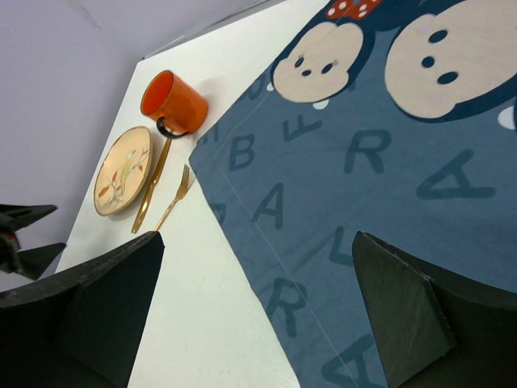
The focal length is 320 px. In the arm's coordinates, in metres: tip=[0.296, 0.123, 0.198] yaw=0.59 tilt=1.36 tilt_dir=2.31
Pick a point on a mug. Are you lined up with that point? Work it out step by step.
Mug: at (174, 103)
Where the gripper would land if it went straight down: (385, 292)
Gap right in the image ≈ -0.266 m
Gap up in the image ≈ 0.316 m
Image right, in the arm's axes = (cos(yaw), sin(yaw)) = (cos(0.59), sin(0.59)) = (0.831, 0.556)
Image up, in the arm's axes = (-sin(yaw), cos(yaw)) = (-0.556, 0.831)
Move = gap right · image right + gap up · image up = -0.266 · (0.831, 0.556) + 0.316 · (-0.556, 0.831) = (-0.397, 0.115) m
New position = tip + move = (0.296, 0.123) + (-0.397, 0.115) = (-0.101, 0.238) m
Distance to move = √((-0.397)² + 0.115²) = 0.413 m
Lined up (within 0.02 m)? 0.413 ≥ 0.02, so no
